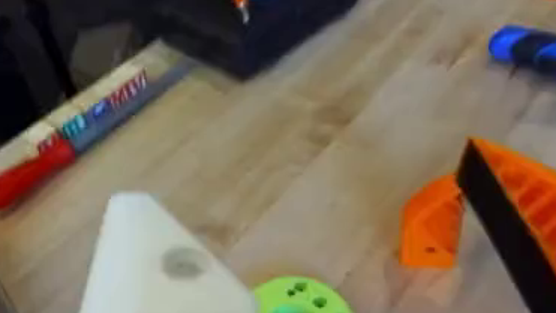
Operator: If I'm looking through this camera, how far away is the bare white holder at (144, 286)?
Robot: 0.101 meters.
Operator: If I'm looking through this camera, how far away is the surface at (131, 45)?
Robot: 2.240 meters.
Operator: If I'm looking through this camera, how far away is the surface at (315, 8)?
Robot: 0.672 meters.
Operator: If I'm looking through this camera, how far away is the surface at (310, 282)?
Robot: 0.417 meters.
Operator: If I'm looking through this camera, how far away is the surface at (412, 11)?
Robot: 0.719 meters.
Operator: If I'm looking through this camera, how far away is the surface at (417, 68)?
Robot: 0.630 meters.
